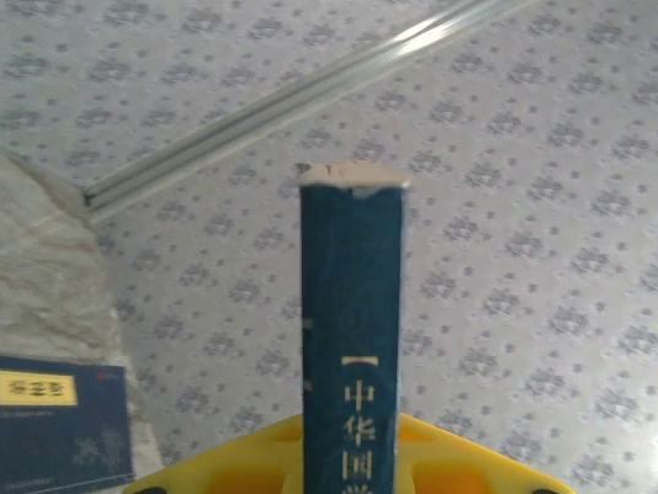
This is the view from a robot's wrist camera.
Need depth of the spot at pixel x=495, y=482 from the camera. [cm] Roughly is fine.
Close to 6 cm.
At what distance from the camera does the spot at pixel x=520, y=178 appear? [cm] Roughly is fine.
Approximately 68 cm.
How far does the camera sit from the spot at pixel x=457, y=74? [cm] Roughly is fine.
74 cm or so.
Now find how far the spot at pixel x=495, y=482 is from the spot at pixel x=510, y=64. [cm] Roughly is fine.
Estimated: 77 cm.
